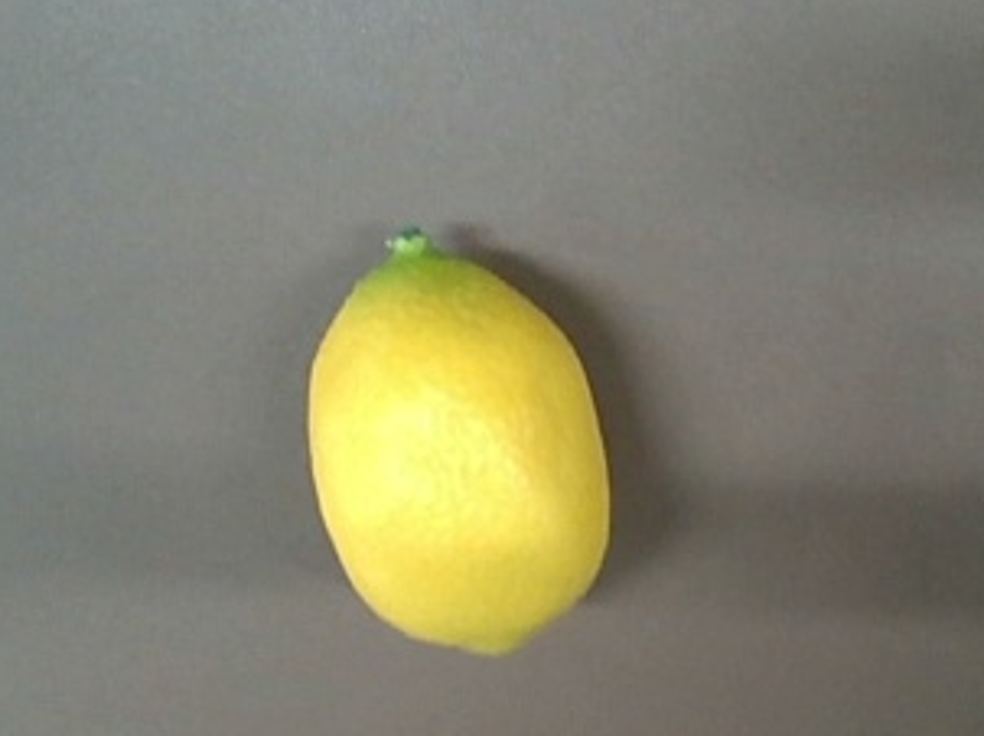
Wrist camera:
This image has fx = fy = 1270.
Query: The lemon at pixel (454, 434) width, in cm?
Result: It's about 5.8 centimetres across.
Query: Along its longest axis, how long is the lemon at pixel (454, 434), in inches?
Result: Roughly 3.7 inches.
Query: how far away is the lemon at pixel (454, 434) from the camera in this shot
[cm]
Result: Depth: 24.9 centimetres.
